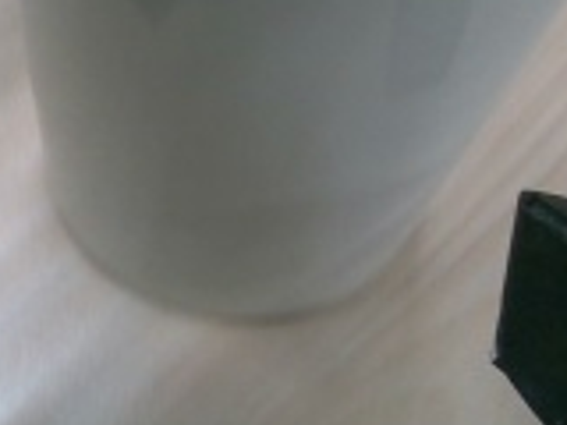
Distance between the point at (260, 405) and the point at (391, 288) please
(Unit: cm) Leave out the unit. 3.6
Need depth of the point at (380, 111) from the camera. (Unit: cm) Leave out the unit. 10.5
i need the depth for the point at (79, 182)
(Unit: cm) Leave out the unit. 13.0
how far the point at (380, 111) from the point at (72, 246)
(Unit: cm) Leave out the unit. 7.3
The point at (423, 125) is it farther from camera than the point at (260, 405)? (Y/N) N.
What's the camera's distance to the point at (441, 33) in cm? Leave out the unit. 9.6
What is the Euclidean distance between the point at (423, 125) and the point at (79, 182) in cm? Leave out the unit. 5.8
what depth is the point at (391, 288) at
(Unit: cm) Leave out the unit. 15.8
